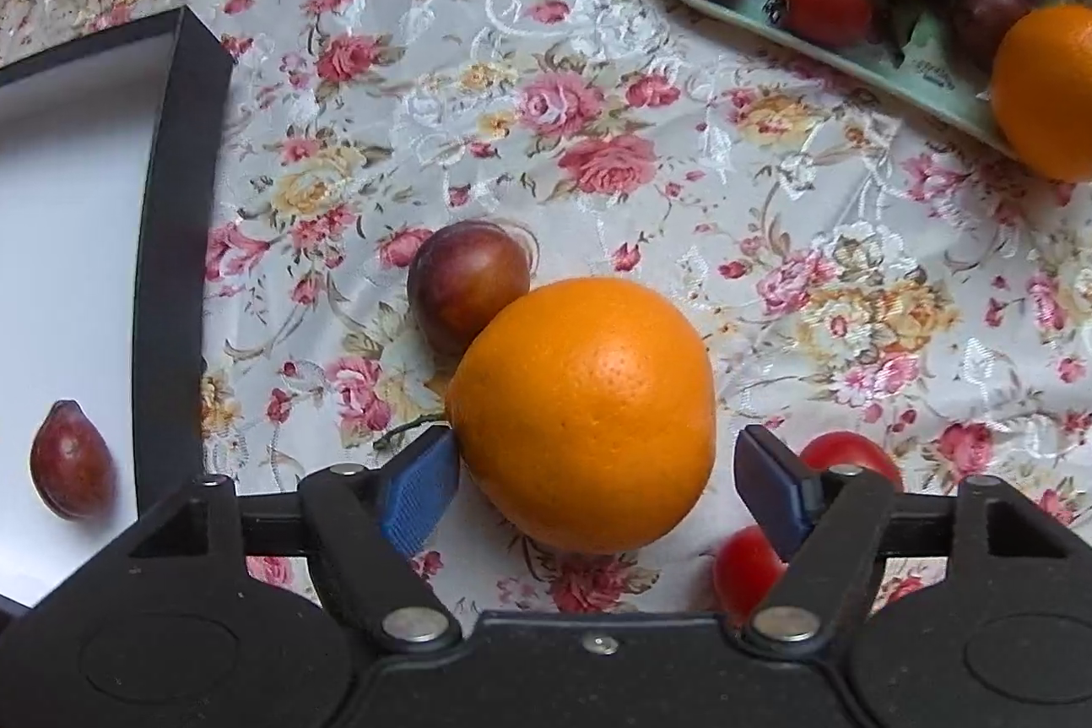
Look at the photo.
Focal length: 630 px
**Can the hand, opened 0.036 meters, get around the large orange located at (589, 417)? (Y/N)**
N

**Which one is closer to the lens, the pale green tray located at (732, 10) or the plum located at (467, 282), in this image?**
plum

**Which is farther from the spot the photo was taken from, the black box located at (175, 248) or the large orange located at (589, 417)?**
black box

